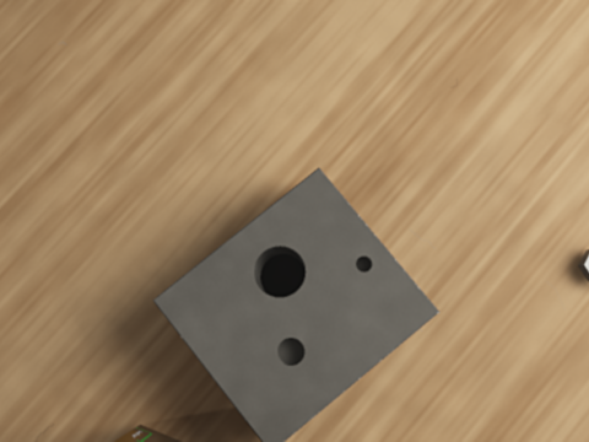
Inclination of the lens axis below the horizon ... 82°
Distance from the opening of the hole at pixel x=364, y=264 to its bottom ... 0.5cm
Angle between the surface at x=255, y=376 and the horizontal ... 0°
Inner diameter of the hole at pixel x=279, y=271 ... 1.8cm
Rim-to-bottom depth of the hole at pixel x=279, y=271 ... 3.2cm
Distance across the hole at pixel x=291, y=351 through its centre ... 1.0cm
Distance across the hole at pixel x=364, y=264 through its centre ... 0.6cm
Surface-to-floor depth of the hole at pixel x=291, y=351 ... 0.6cm
